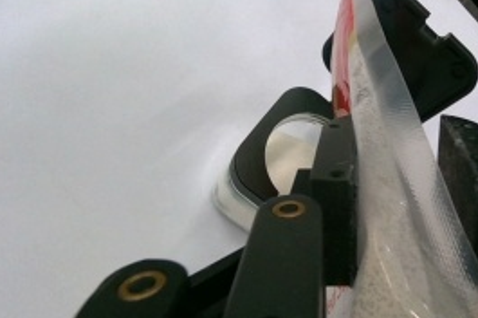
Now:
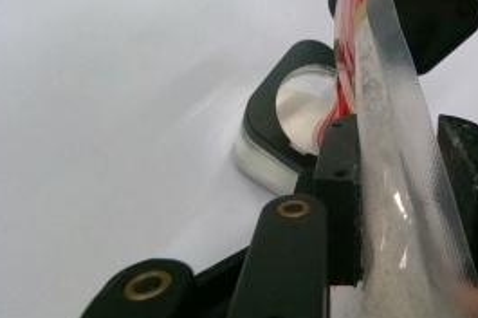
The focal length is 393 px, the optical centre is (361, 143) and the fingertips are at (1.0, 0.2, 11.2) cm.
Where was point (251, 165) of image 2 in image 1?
[233, 210]
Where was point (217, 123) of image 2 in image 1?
[198, 163]
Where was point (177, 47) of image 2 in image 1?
[161, 82]
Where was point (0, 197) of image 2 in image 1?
out of view
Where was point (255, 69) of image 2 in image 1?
[240, 109]
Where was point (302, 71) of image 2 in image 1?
[294, 118]
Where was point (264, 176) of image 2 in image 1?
[245, 222]
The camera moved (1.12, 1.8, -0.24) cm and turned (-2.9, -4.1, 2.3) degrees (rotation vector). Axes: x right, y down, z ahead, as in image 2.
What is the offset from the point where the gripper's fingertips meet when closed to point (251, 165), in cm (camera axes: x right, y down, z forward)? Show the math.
In image 1: (233, 210)
Lens distortion: small
With the camera's turn undone = (233, 210) rotated by (2.9, 4.1, -2.3) degrees = (267, 193)
Parallax in y = 193 - 165 = 28 px
Pixels from centre = 193 - 143 = 50 px
Depth = (focal length · move down - pixels from centre · move ahead) / parallax = (393 · 1.8 - 50 · (-0.24)) / 28 = (707.4 - (-12)) / 28 = 719.4 / 28 = 25.7 cm
Right of the camera = (x - centre x) · depth / focal length = (251 - 361) · 25.7 / 393 = -7.2 cm
Down from the camera = (y - centre y) · depth / focal length = (165 - 143) · 25.7 / 393 = 1.4 cm
From the fingertips = (right, down, depth) - fingertips = (-7.2, 1.4, 25.7) - (1.0, 0.2, 11.2) = (-8.2, 1.2, 14.5) cm
Would closing now pinch that exact spot? no
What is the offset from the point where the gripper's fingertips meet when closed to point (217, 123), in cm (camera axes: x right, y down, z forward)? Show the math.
In image 1: (198, 163)
Lens distortion: small
With the camera's turn undone = (198, 163) rotated by (2.9, 4.1, -2.3) degrees = (231, 149)
Parallax in y = 149 - 123 = 26 px
Pixels from centre = 149 - 143 = 6 px
Depth = (focal length · move down - pixels from centre · move ahead) / parallax = (393 · 1.8 - 6 · (-0.24)) / 26 = (707.4 - (-1.44)) / 26 = 708.84 / 26 = 27.3 cm
Right of the camera = (x - centre x) · depth / focal length = (217 - 361) · 27.3 / 393 = -10.0 cm
Down from the camera = (y - centre y) · depth / focal length = (123 - 143) · 27.3 / 393 = -1.4 cm
From the fingertips = (right, down, depth) - fingertips = (-10.0, -1.4, 27.3) - (1.0, 0.2, 11.2) = (-11.0, -1.6, 16.1) cm
Would closing now pinch that exact spot? no
